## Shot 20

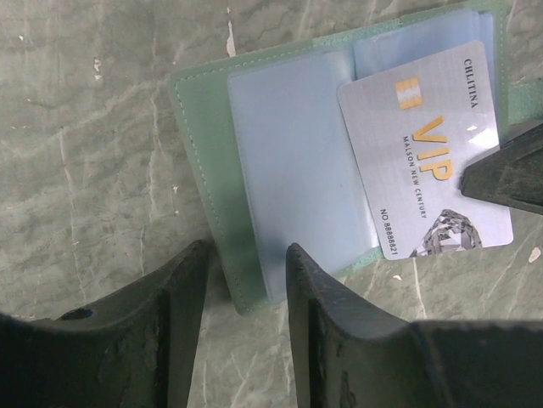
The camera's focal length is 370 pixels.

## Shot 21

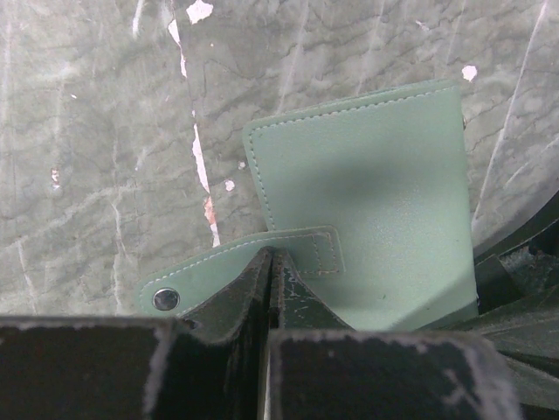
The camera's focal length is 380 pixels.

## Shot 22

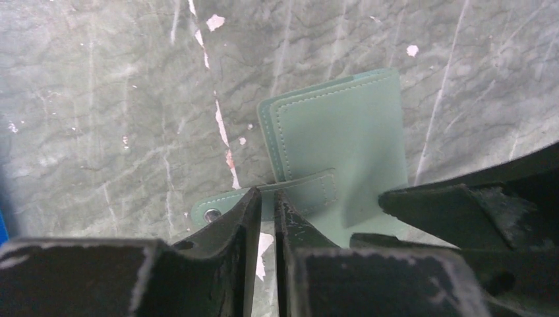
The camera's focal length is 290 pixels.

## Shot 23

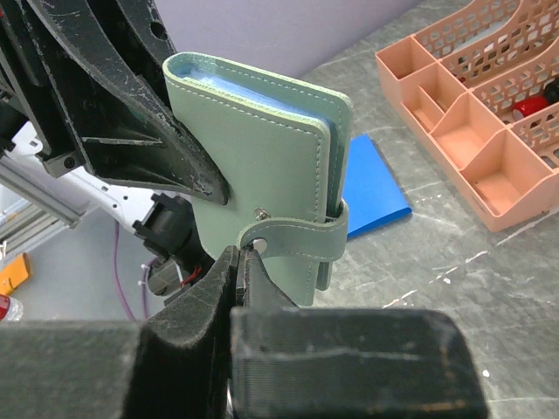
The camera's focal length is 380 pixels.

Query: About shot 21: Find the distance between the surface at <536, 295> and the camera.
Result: Roughly 12.0 centimeters from the viewpoint.
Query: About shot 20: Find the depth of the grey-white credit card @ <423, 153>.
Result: Looks like 15.5 centimeters.
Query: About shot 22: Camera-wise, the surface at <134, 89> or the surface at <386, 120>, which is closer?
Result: It's the surface at <134, 89>.
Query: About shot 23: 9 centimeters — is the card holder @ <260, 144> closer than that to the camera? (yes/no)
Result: No
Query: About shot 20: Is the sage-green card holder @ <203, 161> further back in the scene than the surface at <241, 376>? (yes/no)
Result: No
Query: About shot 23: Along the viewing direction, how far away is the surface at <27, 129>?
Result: 46.3 centimeters.
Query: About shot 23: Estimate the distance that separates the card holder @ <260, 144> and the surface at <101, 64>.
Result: About 7.6 centimeters, straight-line.
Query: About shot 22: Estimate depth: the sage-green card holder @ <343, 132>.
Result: The depth is 15.4 centimeters.
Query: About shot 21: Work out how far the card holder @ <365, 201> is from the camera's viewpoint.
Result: Maybe 13.9 centimeters.
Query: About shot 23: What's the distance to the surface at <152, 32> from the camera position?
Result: 17.0 centimeters or so.
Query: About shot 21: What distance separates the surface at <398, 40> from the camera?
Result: Close to 14.7 centimeters.
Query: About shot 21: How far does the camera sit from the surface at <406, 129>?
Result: The surface at <406, 129> sits about 13.3 centimeters away.
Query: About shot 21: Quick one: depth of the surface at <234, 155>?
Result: 14.2 centimeters or so.
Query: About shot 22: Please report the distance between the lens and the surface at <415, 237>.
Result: Estimated at 20.2 centimeters.
